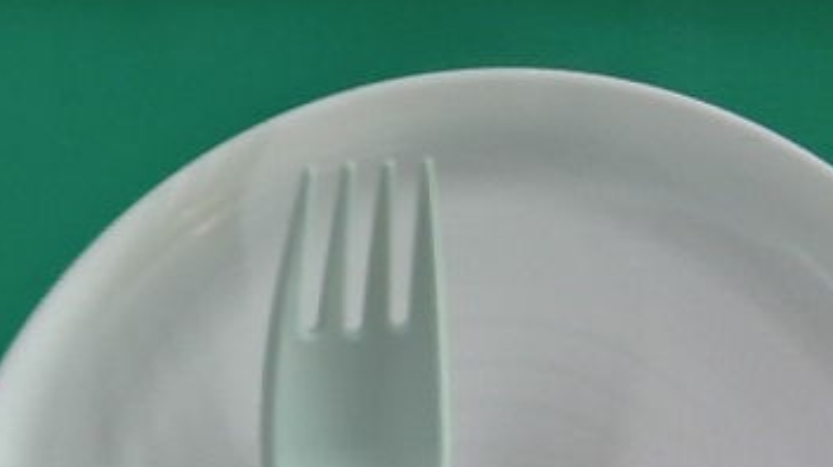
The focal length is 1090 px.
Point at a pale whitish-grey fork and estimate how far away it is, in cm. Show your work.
Pixel: (352, 385)
Endpoints: (260, 424), (449, 424)
Span in the image = 449 − 260 = 189 px
Actual span ≈ 2.7 cm
Distance = focal length × actual span ÷ span in the image = 1090 × 2.7 ÷ 189 = 15.6 cm
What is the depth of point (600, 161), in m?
0.181
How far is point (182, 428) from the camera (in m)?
0.180
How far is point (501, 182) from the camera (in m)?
0.183
